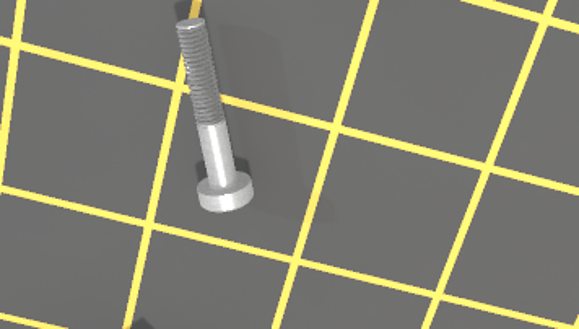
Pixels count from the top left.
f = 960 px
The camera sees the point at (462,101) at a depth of 26.2 centimeters.
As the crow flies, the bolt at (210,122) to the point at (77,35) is 4.3 centimeters.
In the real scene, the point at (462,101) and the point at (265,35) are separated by 5.6 centimeters, point to point.
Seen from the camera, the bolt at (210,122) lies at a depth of 25.7 centimeters.
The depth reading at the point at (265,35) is 25.8 centimeters.
